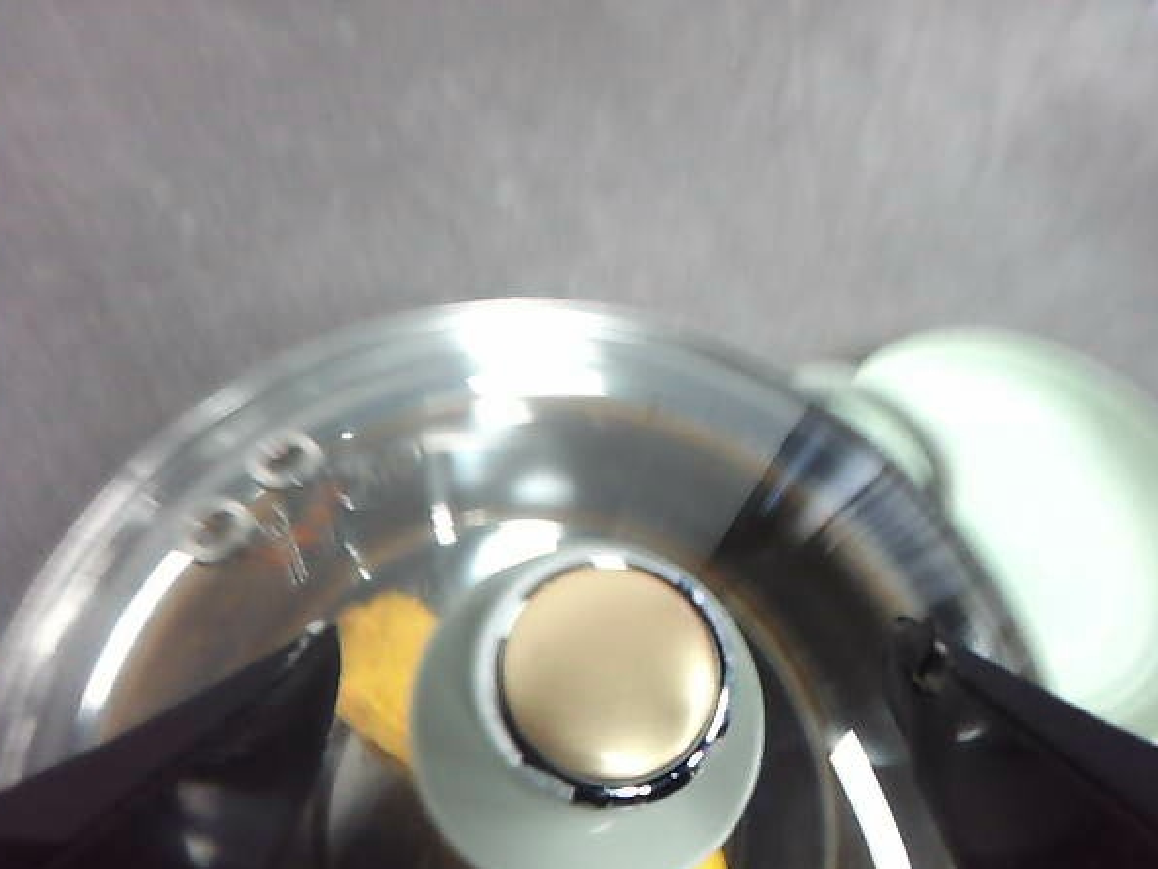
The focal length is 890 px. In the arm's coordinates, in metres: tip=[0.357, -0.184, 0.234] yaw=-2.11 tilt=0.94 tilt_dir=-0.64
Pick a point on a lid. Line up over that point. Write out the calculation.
Lid: at (554, 509)
Where the gripper would land: (596, 703)
Gap right in the image ≈ -0.005 m
Gap up in the image ≈ 0.095 m
Image right, in the arm's axes = (cos(yaw), sin(yaw)) = (cos(-2.11), sin(-2.11)) = (-0.513, -0.858)
Image up, in the arm's axes = (-sin(yaw), cos(yaw)) = (0.858, -0.513)
Move = gap right * image right + gap up * image up = -0.005 * (-0.513, -0.858) + 0.095 * (0.858, -0.513) = (0.084, -0.044) m
New position = tip + move = (0.357, -0.184) + (0.084, -0.044) = (0.441, -0.228) m
Length of the move = sqrt(0.084^2 + (-0.044)^2) = 0.095 m
Lined up before the move (within 0.02 m)? 0.095 >= 0.02, so no
